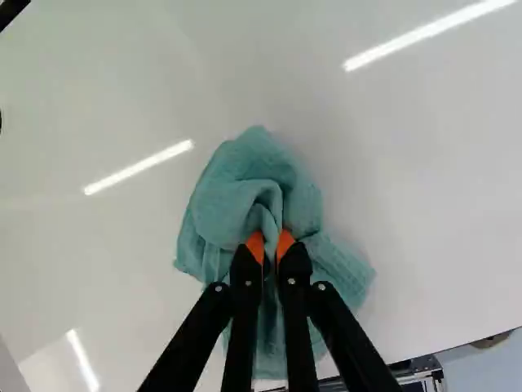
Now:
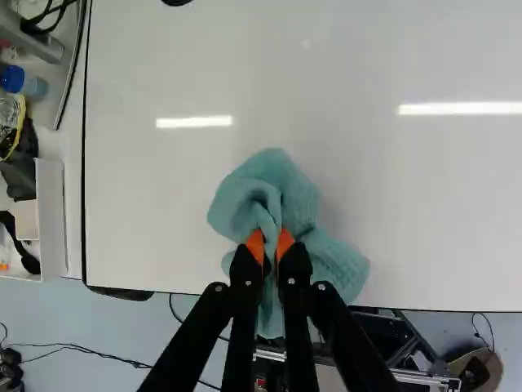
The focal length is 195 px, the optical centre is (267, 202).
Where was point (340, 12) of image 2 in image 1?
[115, 104]
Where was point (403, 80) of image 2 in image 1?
[201, 157]
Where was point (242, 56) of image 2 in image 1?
[54, 183]
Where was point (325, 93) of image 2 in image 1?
[138, 196]
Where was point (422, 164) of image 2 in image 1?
hidden
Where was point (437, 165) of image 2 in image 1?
hidden
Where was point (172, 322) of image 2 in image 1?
hidden
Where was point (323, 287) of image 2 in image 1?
on the gripper
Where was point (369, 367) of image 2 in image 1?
on the gripper
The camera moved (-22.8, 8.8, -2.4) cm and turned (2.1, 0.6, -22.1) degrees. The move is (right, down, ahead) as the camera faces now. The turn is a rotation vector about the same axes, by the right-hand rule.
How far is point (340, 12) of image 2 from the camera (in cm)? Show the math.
In image 1: (115, 104)
Lens distortion: small
Corrected for the turn = (115, 104) rotated by (-2.1, -0.6, 22.1) degrees = (161, 63)
Shift in x = 161 - 340 = -179 px
Pixels from centre = 161 - 267 = -106 px
Depth = (focal length * move right - pixels from centre * move ahead) / shift = (195 * (-22.8) - (-106) * (-2.4)) / (-179) = (-4446 - 254.4) / (-179) = -4700.4 / (-179) = 26.3 cm
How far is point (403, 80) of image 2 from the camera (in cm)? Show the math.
In image 1: (201, 157)
Lens distortion: small
Corrected for the turn = (201, 157) rotated by (-2.1, -0.6, 22.1) degrees = (220, 142)
Shift in x = 220 - 403 = -183 px
Pixels from centre = 220 - 267 = -47 px
Depth = (focal length * move right - pixels from centre * move ahead) / shift = (195 * (-22.8) - (-47) * (-2.4)) / (-183) = (-4446 - 112.8) / (-183) = -4558.8 / (-183) = 24.9 cm
